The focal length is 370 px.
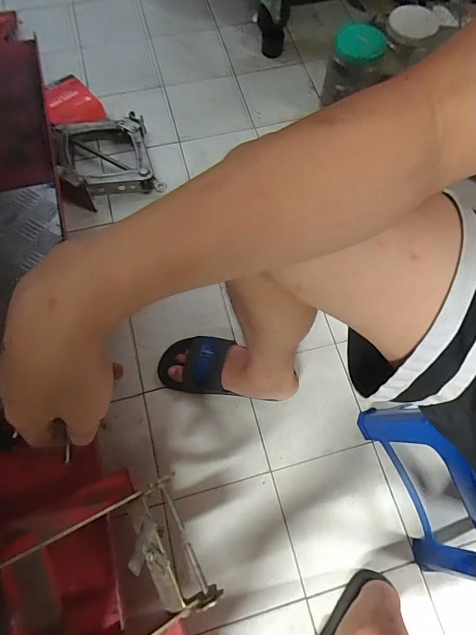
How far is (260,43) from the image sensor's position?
3.317 ft

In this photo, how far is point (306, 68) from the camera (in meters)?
0.976

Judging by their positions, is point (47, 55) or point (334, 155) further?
point (47, 55)

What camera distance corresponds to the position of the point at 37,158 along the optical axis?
0.639 metres

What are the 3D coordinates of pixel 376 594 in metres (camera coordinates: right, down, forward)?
(0.210, 0.420, 0.559)

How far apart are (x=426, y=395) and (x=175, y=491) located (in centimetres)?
47.5

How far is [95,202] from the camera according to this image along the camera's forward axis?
822 millimetres

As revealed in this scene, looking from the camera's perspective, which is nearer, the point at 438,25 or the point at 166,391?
the point at 166,391

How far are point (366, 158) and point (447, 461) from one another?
0.465 metres

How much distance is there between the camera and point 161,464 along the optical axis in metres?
0.665

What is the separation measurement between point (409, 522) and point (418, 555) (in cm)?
5.5

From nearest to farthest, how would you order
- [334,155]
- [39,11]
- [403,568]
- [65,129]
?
[334,155] < [403,568] < [65,129] < [39,11]

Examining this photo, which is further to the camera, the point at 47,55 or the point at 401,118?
the point at 47,55

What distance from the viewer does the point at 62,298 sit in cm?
17.0

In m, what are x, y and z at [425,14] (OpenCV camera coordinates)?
(0.431, -0.697, 0.849)

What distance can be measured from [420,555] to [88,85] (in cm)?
133.0

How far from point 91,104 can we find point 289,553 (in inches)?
41.50

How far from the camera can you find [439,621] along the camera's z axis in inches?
23.14

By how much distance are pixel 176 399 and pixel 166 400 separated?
20mm

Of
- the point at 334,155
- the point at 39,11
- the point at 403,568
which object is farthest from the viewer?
the point at 39,11

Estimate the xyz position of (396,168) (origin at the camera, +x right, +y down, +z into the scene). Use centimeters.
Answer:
(8.7, -8.2, 20.2)

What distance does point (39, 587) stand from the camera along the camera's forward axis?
43.0cm

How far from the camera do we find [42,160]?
64.5 cm
